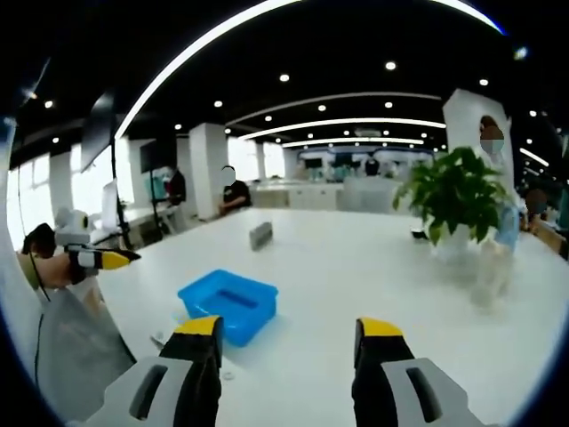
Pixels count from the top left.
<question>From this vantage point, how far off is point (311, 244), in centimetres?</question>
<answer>66.4cm</answer>
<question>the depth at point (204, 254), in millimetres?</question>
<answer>623mm</answer>
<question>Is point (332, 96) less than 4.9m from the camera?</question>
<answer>yes</answer>
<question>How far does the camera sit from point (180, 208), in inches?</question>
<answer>87.6in</answer>
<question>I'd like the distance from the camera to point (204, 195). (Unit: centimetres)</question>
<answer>385.8cm</answer>
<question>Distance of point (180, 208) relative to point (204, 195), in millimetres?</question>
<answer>1740mm</answer>
